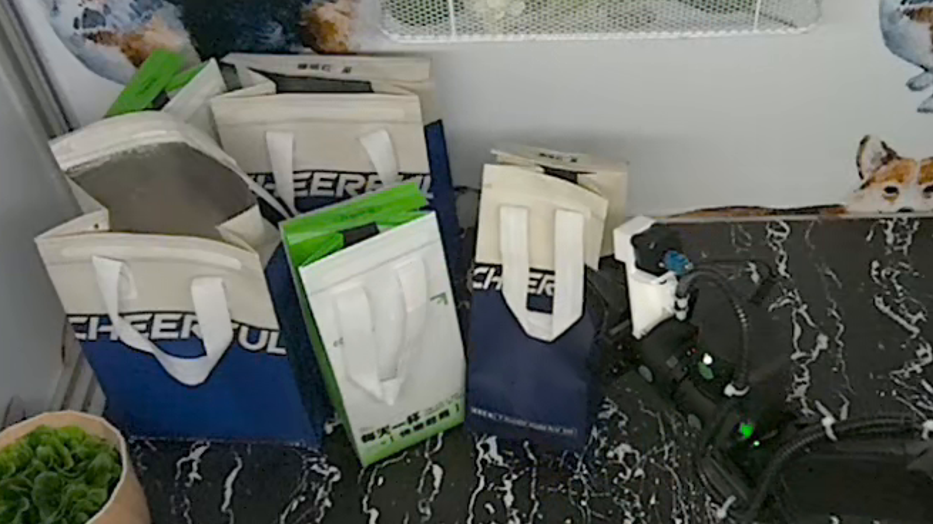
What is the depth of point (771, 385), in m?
0.765
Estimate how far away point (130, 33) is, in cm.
106.9
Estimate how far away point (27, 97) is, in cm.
108.2
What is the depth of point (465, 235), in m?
0.908
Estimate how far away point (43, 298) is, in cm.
90.9
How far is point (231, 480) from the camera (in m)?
1.028
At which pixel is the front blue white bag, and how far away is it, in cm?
(311, 135), 99.1 cm
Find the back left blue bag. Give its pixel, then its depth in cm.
(185, 301), 88.2 cm
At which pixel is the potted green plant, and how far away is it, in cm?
(56, 501), 89.5 cm
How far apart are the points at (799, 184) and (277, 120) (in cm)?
60.6
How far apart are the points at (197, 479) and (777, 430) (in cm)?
56.4
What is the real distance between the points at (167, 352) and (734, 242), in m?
0.628
